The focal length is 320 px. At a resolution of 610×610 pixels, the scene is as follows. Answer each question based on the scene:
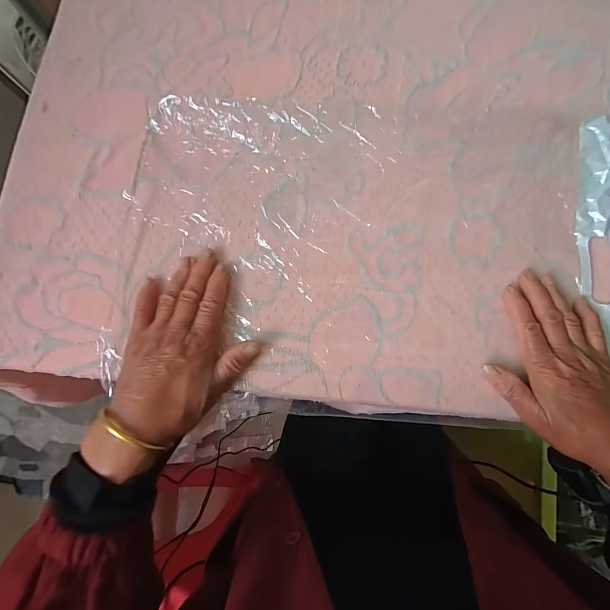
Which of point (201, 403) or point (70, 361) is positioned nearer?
point (201, 403)

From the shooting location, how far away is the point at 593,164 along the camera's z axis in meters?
0.291

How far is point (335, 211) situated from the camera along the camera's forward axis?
0.317 metres

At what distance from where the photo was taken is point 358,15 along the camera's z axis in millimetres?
356

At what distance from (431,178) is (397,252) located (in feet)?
0.278

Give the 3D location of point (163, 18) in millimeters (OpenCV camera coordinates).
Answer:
(-154, -317, 363)

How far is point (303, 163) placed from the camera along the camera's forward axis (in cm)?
32.5

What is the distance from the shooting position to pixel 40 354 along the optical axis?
0.303 m

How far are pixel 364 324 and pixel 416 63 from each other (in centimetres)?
29.6

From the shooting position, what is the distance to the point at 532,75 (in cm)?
33.1

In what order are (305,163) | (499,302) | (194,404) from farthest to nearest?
(305,163) > (499,302) > (194,404)

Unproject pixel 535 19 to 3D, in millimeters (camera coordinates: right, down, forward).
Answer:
(264, -325, 341)

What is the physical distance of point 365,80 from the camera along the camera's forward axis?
13.43 inches

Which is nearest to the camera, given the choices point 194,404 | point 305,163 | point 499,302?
point 194,404

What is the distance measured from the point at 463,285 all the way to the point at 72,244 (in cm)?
38.2

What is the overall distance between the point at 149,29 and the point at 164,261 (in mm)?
267

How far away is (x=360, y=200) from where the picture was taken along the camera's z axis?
0.318m

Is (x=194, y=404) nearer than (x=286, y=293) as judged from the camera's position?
Yes

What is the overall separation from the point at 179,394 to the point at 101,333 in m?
0.103

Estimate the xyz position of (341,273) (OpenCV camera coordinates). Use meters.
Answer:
(0.038, -0.031, 0.307)

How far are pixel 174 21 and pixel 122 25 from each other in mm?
55

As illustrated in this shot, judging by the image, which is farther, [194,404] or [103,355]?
[103,355]

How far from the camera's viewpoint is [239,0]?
0.362 metres
